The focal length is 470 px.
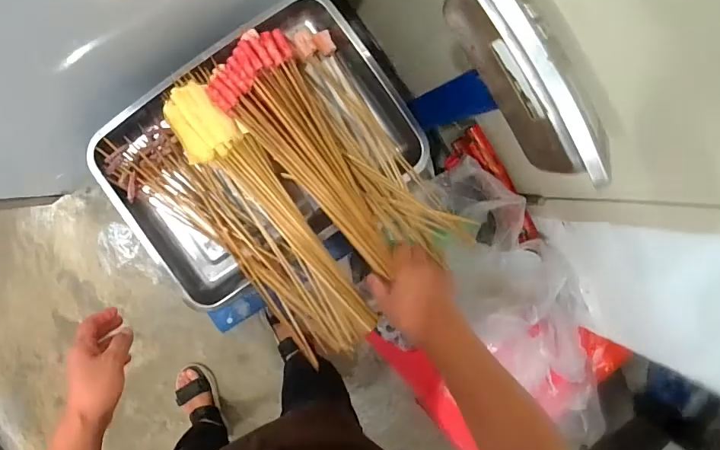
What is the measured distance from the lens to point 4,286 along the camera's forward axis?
1.02 metres

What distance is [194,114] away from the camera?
528 mm

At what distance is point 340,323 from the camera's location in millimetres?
590

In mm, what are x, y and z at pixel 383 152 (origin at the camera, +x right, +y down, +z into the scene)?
(32, -95, 621)

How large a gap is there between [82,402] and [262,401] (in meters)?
0.95

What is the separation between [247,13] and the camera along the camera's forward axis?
0.61 m

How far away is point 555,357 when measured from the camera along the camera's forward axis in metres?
0.80

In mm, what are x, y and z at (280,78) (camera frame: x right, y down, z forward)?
(-87, -169, 518)

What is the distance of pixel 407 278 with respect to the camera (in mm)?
522

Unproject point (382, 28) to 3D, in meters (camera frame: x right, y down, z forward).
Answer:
(0.067, -0.437, 0.997)

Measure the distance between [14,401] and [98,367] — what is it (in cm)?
103.5

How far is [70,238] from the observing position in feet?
3.44

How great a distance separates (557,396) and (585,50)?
25.80 inches

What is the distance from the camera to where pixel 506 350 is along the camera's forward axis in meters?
0.81

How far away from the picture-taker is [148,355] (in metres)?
1.16

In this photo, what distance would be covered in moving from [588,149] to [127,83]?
65.4 cm
